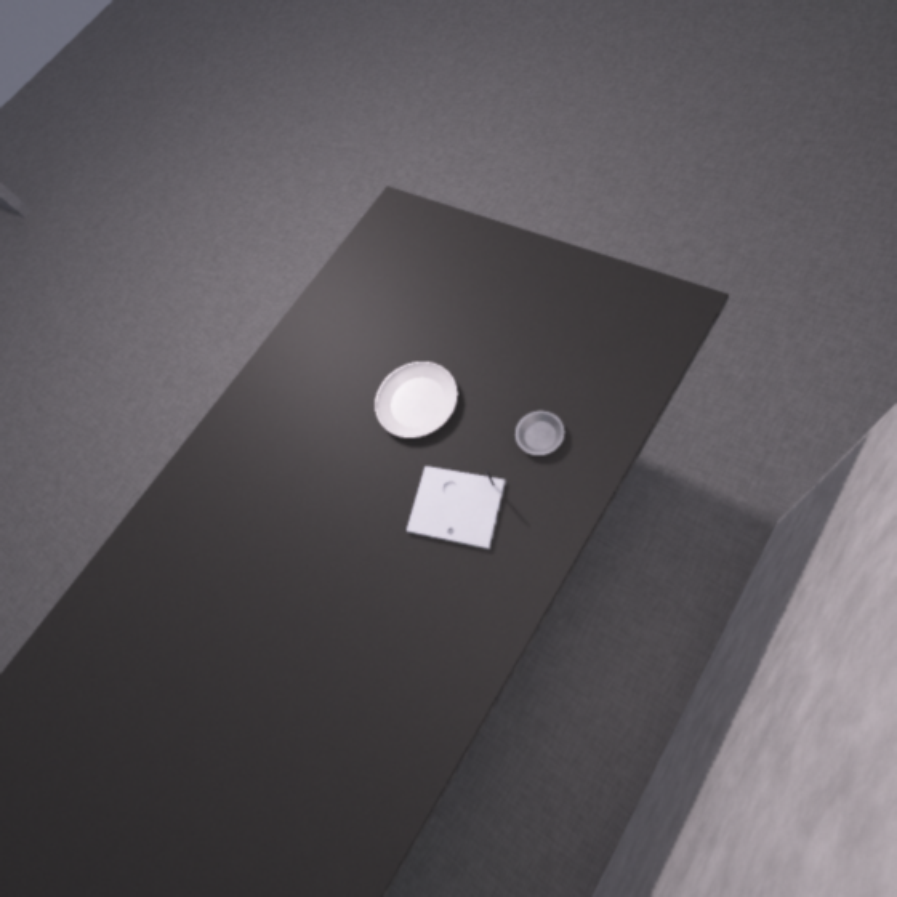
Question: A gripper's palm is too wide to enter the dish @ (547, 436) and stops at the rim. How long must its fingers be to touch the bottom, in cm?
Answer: 1.0 cm

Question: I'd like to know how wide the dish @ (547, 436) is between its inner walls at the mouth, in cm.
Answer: 7.0 cm

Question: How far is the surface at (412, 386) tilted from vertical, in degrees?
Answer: 88°

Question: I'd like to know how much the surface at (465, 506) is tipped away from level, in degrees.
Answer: 0°

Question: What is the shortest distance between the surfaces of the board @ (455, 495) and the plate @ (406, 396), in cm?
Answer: 5.4 cm

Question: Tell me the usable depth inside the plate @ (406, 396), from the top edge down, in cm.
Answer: 1.3 cm

